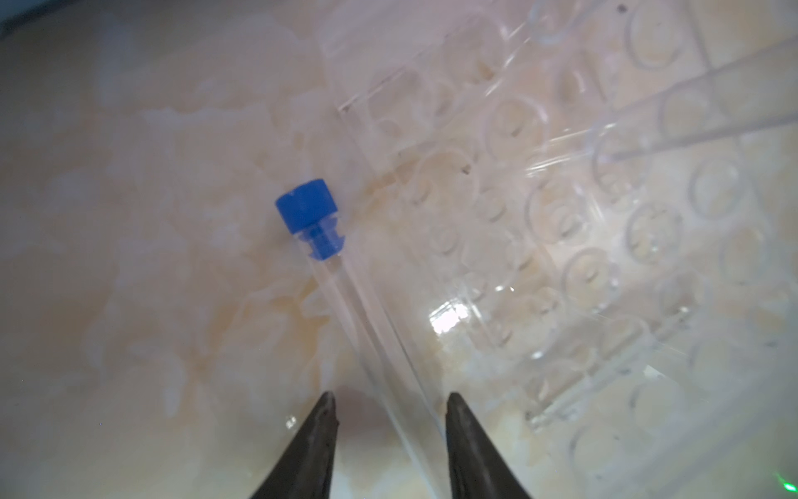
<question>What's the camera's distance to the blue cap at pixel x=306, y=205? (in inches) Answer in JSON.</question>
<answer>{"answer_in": 3.2}</answer>
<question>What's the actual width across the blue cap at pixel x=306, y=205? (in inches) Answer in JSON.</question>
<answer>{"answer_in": 0.6}</answer>
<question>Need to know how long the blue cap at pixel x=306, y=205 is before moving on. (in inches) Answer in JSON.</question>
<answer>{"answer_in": 0.9}</answer>
